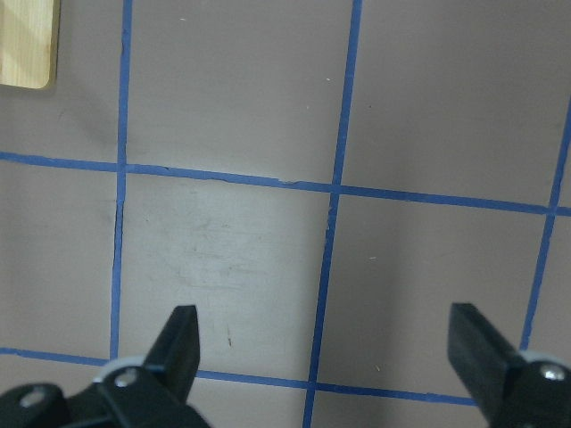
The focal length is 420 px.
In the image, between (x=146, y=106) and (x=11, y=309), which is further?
(x=11, y=309)

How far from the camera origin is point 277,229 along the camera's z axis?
1.542ft

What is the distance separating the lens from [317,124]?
17.75 inches

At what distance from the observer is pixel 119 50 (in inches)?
17.50

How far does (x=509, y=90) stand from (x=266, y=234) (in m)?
0.303

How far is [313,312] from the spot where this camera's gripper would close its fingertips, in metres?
0.334

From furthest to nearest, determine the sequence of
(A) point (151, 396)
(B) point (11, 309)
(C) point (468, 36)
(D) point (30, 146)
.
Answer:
1. (B) point (11, 309)
2. (D) point (30, 146)
3. (C) point (468, 36)
4. (A) point (151, 396)

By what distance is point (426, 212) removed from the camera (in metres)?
0.462

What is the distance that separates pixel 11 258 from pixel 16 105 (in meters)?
0.175

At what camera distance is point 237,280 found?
481 millimetres

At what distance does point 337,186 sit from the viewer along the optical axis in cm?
46.1

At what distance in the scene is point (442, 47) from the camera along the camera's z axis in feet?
1.427

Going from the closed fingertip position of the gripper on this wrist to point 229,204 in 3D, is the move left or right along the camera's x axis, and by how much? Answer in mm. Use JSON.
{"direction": "left", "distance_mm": 82}

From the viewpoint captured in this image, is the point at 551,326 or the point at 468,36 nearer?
the point at 468,36

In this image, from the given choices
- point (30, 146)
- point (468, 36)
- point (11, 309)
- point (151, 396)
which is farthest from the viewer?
point (11, 309)

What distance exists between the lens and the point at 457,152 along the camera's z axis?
1.481 feet

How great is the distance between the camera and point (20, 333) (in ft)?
1.636

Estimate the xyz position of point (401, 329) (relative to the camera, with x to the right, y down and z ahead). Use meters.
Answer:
(0.127, 0.136, 0.484)

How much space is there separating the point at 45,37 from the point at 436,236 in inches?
18.64

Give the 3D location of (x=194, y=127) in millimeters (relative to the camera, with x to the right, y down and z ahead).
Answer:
(-108, -92, 455)

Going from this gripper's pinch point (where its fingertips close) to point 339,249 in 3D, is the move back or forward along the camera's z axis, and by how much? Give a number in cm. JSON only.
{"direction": "forward", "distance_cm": 31.2}

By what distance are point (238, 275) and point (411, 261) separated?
197mm

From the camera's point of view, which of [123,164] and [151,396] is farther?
[123,164]

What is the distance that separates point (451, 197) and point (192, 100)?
0.301 meters

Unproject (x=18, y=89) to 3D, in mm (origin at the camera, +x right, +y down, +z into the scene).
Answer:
(-300, -134, 454)

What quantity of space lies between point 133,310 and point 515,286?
1.447 ft

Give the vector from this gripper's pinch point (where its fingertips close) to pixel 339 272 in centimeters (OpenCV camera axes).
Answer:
(4.2, 3.0, 31.7)
